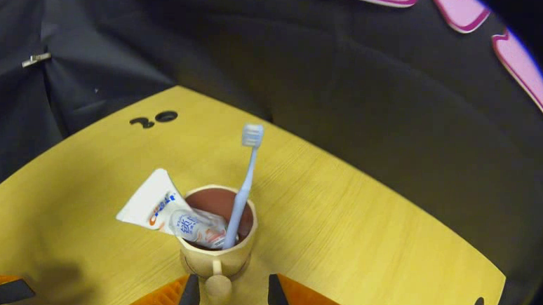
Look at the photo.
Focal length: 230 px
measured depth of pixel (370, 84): 26.9 cm.
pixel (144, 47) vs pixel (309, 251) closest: Pixel (309, 251).
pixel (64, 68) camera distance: 48.2 cm.
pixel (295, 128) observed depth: 44.1 cm.
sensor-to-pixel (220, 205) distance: 21.2 cm.
